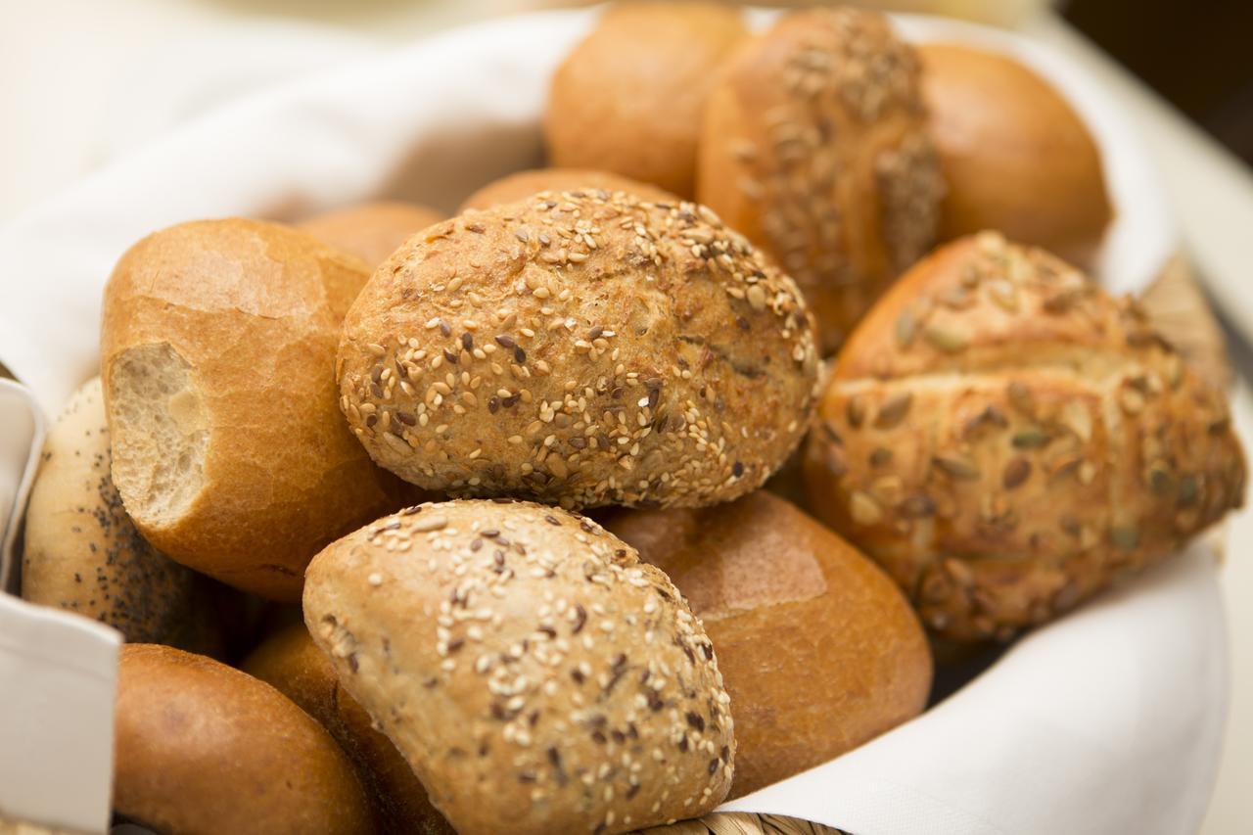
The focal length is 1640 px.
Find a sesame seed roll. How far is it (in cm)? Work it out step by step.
Location: (581, 353)
Edge pixels: (341, 353), (814, 357)
Size in the image = sqrt((814 - 341)^2 + (357 - 353)^2) = 473 px
Actual size ≈ 9.9 cm
Distance from the camera = focal length * actual size / size in the image = 1640 * 9.9 / 473 = 34.3 cm
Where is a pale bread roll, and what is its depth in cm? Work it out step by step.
Location: (233, 398)
Edge pixels: (207, 222), (267, 594)
Size in the image = sqrt((267 - 207)^2 + (594 - 222)^2) = 377 px
Actual size ≈ 8.0 cm
Distance from the camera = focal length * actual size / size in the image = 1640 * 8.0 / 377 = 34.8 cm
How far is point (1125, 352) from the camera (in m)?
0.417
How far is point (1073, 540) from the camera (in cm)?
40.5
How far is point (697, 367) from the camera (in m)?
0.352
